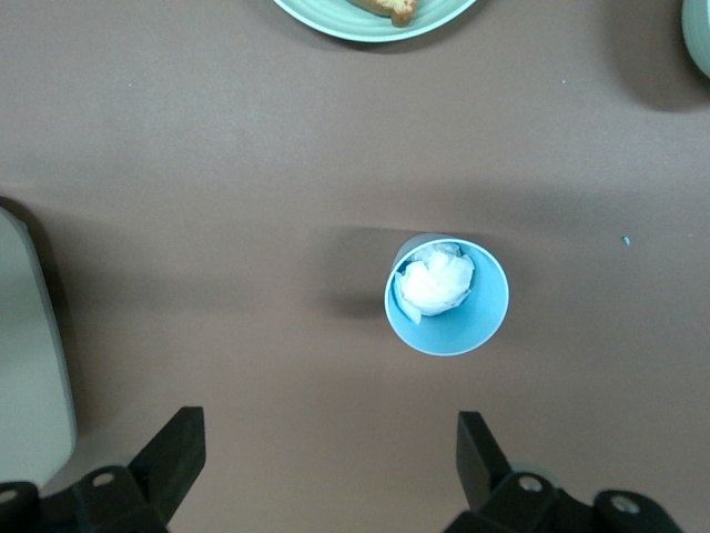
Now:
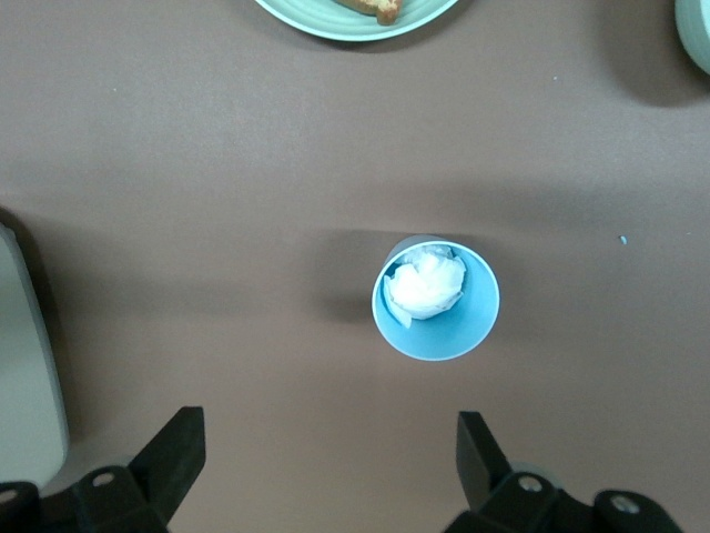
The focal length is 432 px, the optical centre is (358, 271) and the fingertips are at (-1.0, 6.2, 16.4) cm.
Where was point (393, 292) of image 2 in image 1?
[403, 288]
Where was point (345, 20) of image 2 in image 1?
[360, 21]
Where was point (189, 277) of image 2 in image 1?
[199, 271]
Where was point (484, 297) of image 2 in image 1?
[492, 294]
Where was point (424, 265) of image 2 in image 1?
[434, 263]
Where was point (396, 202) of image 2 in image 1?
[406, 201]
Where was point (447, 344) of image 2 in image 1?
[455, 340]
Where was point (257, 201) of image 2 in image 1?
[269, 197]
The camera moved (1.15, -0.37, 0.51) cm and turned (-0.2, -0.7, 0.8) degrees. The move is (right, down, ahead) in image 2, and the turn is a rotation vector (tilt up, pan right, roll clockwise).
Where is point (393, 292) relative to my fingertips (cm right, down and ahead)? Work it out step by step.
In image 1: (403, 288)
Lens distortion: small
Corrected for the turn = (403, 288) rotated by (0.2, 0.7, -0.8) degrees = (409, 286)
Parallax in x = 409 − 393 = 16 px
Pixels from centre = 409 − 358 = 51 px
Depth = (focal length × move right − pixels from centre × move ahead) / parallax = (432 × 1.15 − 51 × 0.51) / 16 = (496.8 − 26.01) / 16 = 470.79 / 16 = 29.4 cm
Right of the camera = (x − centre x) × depth / focal length = (393 − 358) × 29.4 / 432 = 2.4 cm
Down from the camera = (y − centre y) × depth / focal length = (292 − 271) × 29.4 / 432 = 1.4 cm
Offset = (right, down, depth) − fingertips = (2.4, 1.4, 29.4) − (-1.0, 6.2, 16.4) = (3.4, -4.8, 13.0) cm
Between the fingers? no
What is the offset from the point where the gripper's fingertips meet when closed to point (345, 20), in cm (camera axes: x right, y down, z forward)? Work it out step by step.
In image 1: (360, 21)
Lens distortion: small
Corrected for the turn = (360, 21) rotated by (0.2, 0.7, -0.8) degrees = (362, 19)
Parallax in x = 362 − 345 = 17 px
Pixels from centre = 362 − 358 = 4 px
Depth = (focal length × move right − pixels from centre × move ahead) / parallax = (432 × 1.15 − 4 × 0.51) / 17 = (496.8 − 2.04) / 17 = 494.76 / 17 = 29.1 cm
Right of the camera ≈ -0.9 cm
Down from the camera ≈ -17.1 cm
Offset = (right, down, depth) − fingertips = (-0.9, -17.1, 29.1) − (-1.0, 6.2, 16.4) = (0.1, -23.3, 12.7) cm
Between the fingers? no
